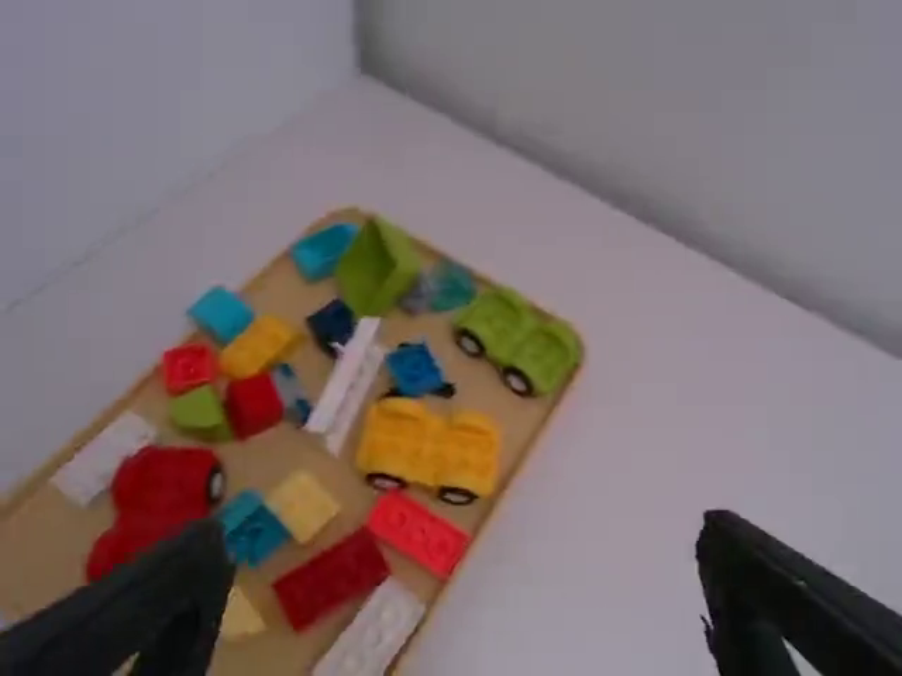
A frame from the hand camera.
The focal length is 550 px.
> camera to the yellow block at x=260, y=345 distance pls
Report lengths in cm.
Approximately 41.2cm.
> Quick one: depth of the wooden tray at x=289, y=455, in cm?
Close to 39.0cm.
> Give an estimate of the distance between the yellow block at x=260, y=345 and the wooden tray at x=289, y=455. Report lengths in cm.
That's roughly 8.6cm.
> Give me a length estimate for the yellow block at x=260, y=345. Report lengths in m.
Maybe 0.059m.
